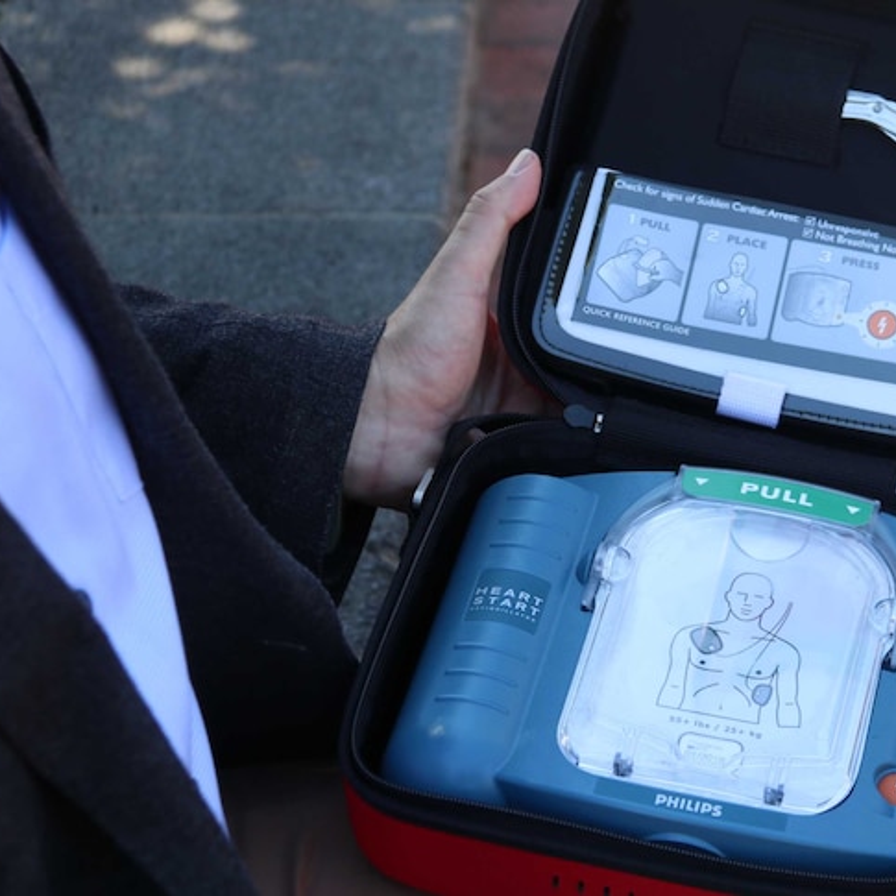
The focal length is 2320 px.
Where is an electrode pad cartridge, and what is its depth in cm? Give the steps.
Pixel: (736, 643)
Opposite edges: (629, 780), (850, 496)
Span in pixels = √((850 − 629)² + (780 − 496)²) = 360 px
Actual span ≈ 14.4 cm
Distance from the camera = focal length × actual span ÷ span in pixels = 2320 × 14.4 ÷ 360 = 92.8 cm
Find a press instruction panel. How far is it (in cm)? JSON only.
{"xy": [754, 300], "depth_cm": 101.1}
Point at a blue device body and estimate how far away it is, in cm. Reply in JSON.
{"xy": [544, 645], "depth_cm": 92.3}
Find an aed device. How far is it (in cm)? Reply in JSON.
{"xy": [699, 667], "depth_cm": 91.7}
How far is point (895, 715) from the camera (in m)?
0.910
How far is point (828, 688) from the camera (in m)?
0.915
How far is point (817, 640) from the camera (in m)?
0.928
